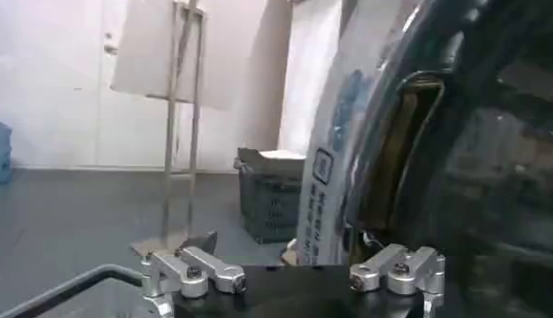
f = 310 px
Estimate depth: point <77, 224>. Use meters. -> Maybe 1.59 m.
I'd like the distance from the camera to point <120, 154>. Use meters. -> Looks like 2.96 m.
how far away is point <53, 35> from the camera in this shot
Use meters. -> I'd estimate 2.57 m.
Now find how far point <178, 26> is from point <77, 224>. Use meters. -> About 1.14 m.
Is point <36, 49> farther from the camera than point <74, 287>, or is it the other way around? -> Point <36, 49>, by depth.
Work out how far point <325, 239> is from the camera's viewpoint. Use meters. -> Its depth is about 0.20 m.
In this picture, how far from the camera is point <178, 26>? Use meters. -> Looks like 1.22 m.
